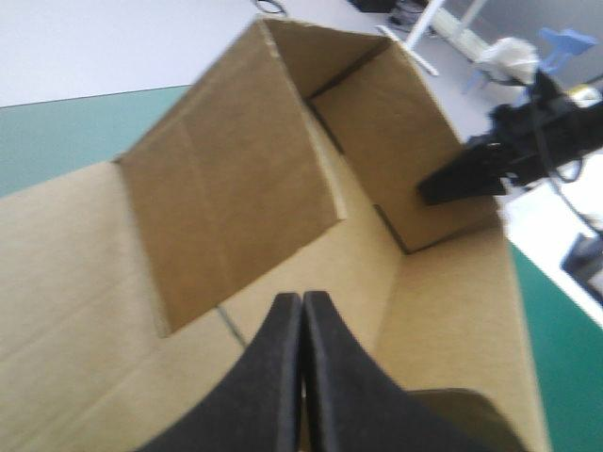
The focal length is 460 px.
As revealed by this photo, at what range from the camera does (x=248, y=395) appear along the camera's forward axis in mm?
73

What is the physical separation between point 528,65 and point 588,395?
0.499 m

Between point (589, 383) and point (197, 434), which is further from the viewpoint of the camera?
point (589, 383)

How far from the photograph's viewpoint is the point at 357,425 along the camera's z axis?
6.4 centimetres

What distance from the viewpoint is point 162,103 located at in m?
0.679

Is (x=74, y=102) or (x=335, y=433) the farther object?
(x=74, y=102)

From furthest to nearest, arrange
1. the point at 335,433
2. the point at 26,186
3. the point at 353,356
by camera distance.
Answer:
the point at 26,186 > the point at 353,356 > the point at 335,433

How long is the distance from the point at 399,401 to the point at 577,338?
0.801m

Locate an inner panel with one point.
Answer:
(235, 179)

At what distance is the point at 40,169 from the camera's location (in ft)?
1.697

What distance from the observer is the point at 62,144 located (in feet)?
1.811

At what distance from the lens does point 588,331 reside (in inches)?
29.67

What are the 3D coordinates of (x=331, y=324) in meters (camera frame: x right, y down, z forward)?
(0.007, 0.025, 0.097)

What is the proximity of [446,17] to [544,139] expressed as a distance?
5.610 m

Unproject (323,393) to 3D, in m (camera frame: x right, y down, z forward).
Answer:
(0.004, 0.030, 0.073)

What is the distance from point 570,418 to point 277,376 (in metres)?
0.688

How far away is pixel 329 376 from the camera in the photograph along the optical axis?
0.078 meters

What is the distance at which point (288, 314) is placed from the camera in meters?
0.101
